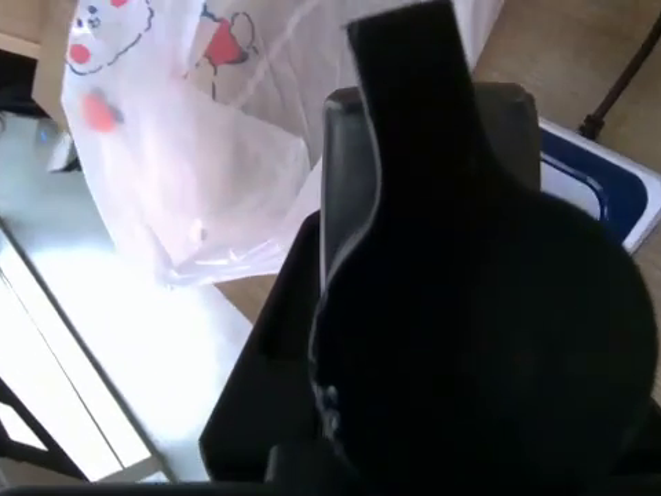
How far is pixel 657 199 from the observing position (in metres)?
0.167

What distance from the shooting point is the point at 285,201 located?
0.317 m

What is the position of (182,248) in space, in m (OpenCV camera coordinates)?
(-0.103, 0.000, 0.325)

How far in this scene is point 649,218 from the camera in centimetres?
16.9

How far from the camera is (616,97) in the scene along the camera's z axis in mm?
194

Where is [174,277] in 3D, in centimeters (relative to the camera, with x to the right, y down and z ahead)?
(-9.7, 1.8, 29.0)

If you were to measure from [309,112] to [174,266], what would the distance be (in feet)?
0.453

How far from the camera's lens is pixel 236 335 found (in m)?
1.500

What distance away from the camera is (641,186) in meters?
0.168

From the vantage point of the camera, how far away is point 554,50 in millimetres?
210

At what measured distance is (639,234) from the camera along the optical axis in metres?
0.171

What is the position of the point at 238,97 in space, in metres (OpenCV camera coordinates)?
(-0.071, -0.118, 0.357)

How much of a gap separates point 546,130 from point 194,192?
0.249m

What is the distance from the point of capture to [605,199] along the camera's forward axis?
0.176 m
